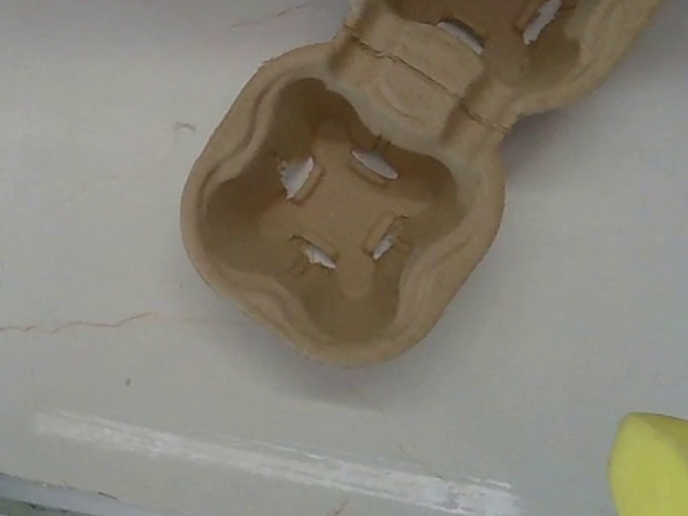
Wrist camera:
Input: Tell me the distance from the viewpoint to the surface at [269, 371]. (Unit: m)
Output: approx. 0.271 meters
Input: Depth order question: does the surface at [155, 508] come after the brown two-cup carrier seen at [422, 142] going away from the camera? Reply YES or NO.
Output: YES
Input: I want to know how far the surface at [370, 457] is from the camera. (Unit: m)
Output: approx. 0.269 meters
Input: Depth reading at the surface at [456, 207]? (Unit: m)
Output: approx. 0.234 meters
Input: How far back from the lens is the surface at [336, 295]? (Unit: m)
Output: approx. 0.259 meters
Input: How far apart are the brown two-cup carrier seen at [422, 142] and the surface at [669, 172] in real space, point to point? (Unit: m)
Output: approx. 0.103 meters
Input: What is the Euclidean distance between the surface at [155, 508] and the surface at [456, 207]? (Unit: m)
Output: approx. 0.186 meters
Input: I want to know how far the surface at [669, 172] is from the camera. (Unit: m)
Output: approx. 0.255 meters
